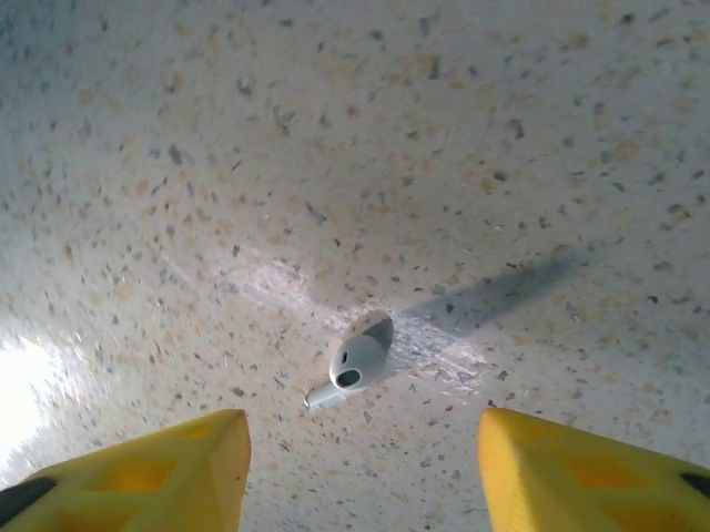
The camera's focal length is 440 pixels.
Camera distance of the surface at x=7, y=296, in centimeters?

The distance between the lens and the surface at x=7, y=296 is 14.6 cm.

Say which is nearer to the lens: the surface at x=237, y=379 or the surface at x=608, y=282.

Between the surface at x=237, y=379 and the surface at x=608, y=282, the one more in the foreground is the surface at x=608, y=282.

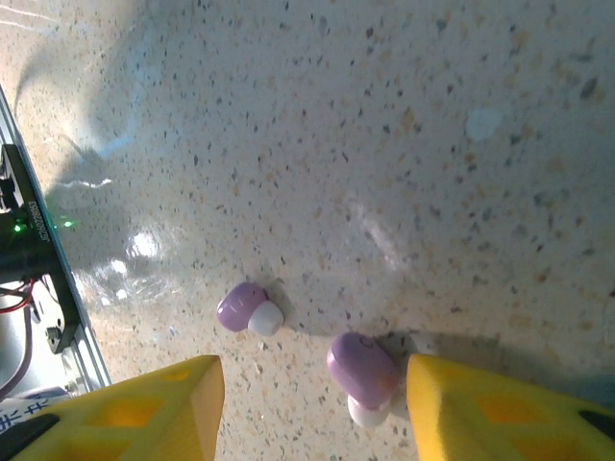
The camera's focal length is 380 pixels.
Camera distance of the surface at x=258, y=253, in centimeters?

The distance between the lens and the surface at x=258, y=253 is 14.2 cm.

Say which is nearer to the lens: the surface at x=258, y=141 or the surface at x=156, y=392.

Between the surface at x=258, y=141 and the surface at x=156, y=392, the one more in the foreground is the surface at x=156, y=392.

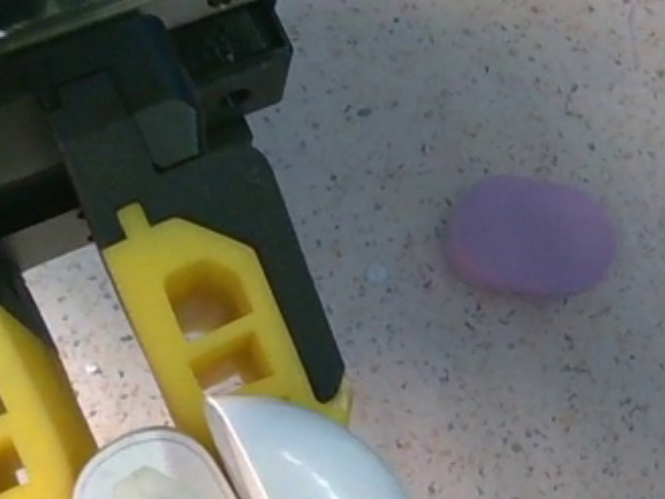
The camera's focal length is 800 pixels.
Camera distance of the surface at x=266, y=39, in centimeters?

The distance between the lens and the surface at x=266, y=39 is 12.8 cm.

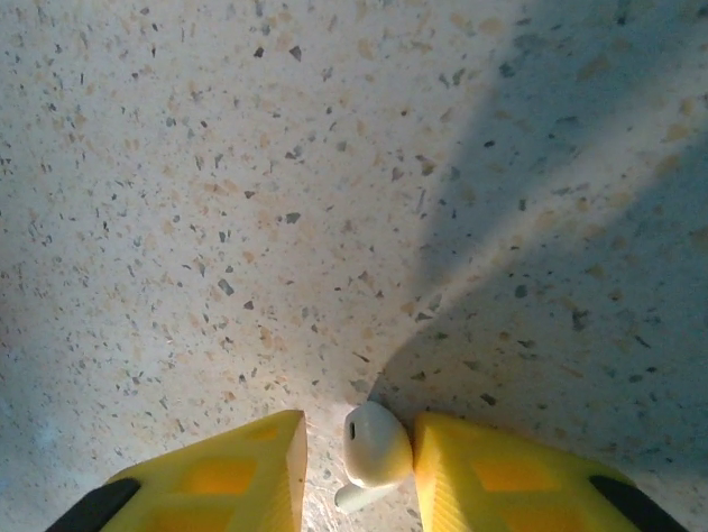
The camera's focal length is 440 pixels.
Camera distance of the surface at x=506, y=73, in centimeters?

The distance between the lens and the surface at x=506, y=73 is 6.6 cm.

